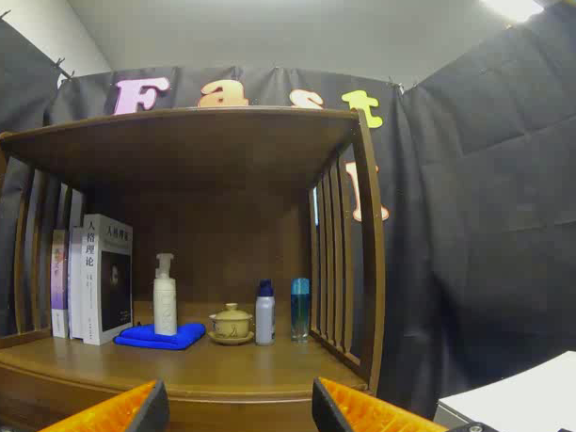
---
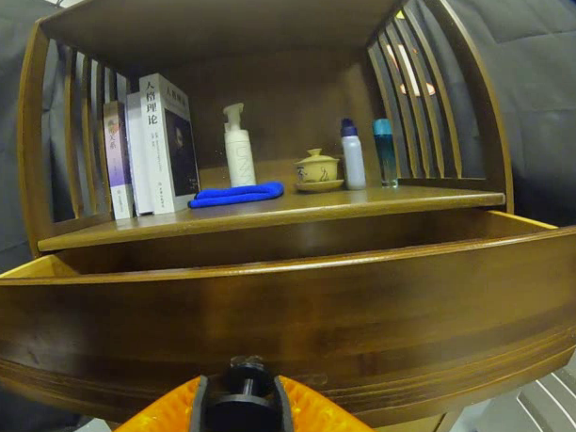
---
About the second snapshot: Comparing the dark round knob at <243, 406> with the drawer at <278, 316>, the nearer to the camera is the dark round knob.
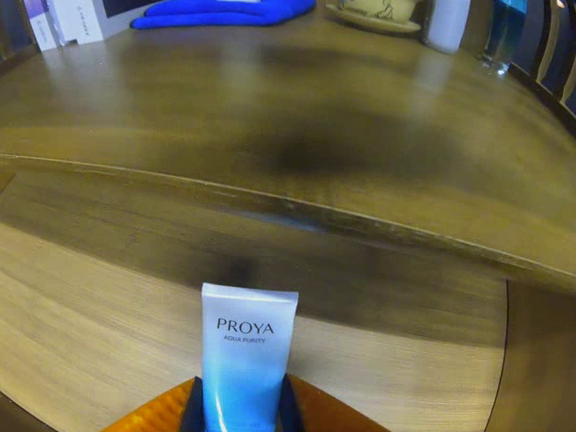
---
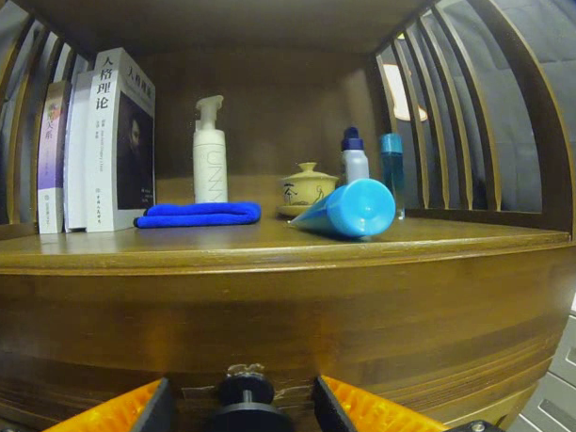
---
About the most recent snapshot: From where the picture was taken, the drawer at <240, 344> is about 127 mm away.
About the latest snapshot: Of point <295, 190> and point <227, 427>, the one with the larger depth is point <295, 190>.
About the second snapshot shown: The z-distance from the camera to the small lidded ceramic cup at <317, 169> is 491 mm.
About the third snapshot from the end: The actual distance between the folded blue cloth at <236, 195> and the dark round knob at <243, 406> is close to 383 mm.
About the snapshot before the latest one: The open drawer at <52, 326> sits 150 mm from the camera.
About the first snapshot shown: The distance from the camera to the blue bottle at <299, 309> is 564 mm.
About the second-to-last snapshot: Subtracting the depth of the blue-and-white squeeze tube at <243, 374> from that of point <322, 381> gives 47 mm.
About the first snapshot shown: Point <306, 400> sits 272 mm from the camera.
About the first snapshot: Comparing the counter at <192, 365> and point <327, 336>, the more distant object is point <327, 336>.
